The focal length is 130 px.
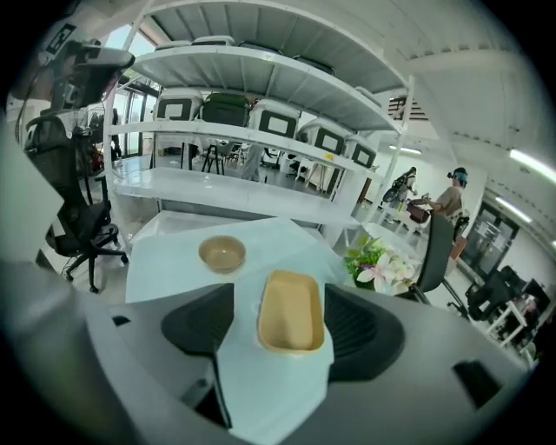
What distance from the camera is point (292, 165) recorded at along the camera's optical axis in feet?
14.331

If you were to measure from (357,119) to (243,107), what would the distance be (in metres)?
0.885

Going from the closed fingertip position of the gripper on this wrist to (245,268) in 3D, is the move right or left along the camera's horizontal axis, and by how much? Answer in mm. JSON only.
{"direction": "left", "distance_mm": 78}

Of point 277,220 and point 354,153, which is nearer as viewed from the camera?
point 277,220

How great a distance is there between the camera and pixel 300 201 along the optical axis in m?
1.079

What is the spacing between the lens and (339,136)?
76.0 cm

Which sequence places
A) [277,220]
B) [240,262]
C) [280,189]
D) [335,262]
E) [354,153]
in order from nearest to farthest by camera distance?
[240,262]
[335,262]
[277,220]
[354,153]
[280,189]

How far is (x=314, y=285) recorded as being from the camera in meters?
0.279

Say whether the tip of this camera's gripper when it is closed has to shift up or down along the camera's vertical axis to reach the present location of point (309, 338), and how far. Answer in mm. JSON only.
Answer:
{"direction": "down", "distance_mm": 173}

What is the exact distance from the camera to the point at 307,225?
1664 millimetres

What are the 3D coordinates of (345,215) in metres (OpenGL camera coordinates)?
(0.601, 0.037, -1.088)

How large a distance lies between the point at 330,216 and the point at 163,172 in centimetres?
142.0

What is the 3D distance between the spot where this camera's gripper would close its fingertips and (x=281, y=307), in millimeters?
190

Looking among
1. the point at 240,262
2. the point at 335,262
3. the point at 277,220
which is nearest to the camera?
the point at 240,262

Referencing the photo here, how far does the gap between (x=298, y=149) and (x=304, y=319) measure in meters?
0.688

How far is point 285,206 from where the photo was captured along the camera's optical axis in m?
0.870

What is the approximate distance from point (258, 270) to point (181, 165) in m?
3.124

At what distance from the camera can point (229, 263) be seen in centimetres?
31.3

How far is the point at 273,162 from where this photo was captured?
15.936ft

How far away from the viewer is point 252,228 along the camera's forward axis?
49.4 centimetres

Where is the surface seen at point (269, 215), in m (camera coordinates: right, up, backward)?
(-0.051, 0.030, -0.794)

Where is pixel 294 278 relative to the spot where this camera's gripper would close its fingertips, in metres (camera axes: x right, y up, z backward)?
(0.045, -0.087, -0.187)

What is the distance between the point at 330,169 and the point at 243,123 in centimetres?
300.4

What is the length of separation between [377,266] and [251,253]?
321 mm

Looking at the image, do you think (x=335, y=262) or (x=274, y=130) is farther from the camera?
(x=274, y=130)

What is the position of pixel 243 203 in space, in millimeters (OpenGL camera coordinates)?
(-197, 93, -728)

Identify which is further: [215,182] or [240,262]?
[215,182]
